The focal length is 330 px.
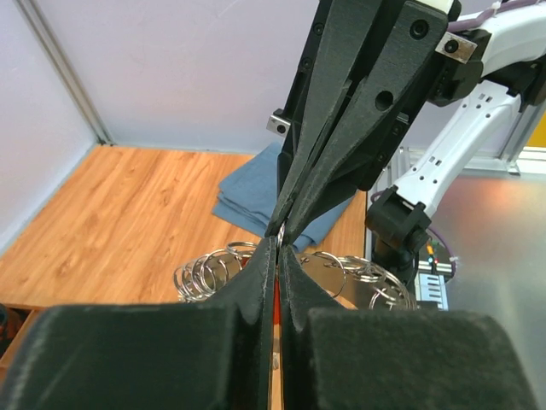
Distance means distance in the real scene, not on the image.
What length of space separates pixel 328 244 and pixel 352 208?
102mm

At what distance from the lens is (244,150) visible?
0.880 m

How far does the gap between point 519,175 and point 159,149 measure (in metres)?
0.834

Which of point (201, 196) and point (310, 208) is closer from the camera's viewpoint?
point (310, 208)

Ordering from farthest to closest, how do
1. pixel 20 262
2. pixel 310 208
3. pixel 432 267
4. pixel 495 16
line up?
pixel 20 262, pixel 432 267, pixel 495 16, pixel 310 208

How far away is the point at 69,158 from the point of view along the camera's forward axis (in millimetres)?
839

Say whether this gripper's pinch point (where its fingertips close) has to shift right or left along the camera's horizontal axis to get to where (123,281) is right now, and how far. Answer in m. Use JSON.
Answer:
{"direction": "left", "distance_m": 0.279}

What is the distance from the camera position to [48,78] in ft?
2.497

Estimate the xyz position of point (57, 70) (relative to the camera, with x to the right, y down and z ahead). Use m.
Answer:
(-0.521, -0.324, 0.777)

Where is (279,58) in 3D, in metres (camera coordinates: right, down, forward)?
(0.002, -0.306, 0.680)

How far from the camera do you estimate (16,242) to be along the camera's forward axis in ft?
2.234

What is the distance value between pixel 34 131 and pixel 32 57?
15.9 cm

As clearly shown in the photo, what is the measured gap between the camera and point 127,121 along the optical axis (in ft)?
2.885

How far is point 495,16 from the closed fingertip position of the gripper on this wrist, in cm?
34.9

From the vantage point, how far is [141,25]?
681mm

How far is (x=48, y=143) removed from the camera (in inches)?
30.54

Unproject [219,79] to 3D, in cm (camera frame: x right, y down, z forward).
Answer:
(-13.1, -28.6, 74.1)

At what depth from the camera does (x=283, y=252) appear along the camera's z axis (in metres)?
0.126

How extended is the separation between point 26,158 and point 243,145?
1.606ft

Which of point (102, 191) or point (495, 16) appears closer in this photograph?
point (495, 16)

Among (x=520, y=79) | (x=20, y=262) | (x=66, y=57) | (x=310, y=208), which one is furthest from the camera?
(x=66, y=57)

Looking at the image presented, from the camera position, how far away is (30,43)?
71.1cm

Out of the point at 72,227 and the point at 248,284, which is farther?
the point at 72,227

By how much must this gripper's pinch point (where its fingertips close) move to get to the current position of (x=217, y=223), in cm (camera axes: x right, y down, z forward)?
(-12.2, 1.2, 52.3)

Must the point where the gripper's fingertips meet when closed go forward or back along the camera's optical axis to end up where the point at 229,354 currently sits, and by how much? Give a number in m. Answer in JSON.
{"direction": "back", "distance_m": 0.115}

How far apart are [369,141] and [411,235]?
0.331 meters

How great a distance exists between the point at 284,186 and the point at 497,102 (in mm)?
422
